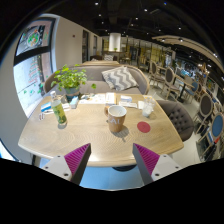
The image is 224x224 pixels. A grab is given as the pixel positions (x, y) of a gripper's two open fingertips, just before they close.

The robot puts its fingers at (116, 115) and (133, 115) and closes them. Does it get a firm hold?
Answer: No

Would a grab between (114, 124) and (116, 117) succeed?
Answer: Yes

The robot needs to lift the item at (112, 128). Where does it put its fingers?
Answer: [[106, 117], [125, 120]]

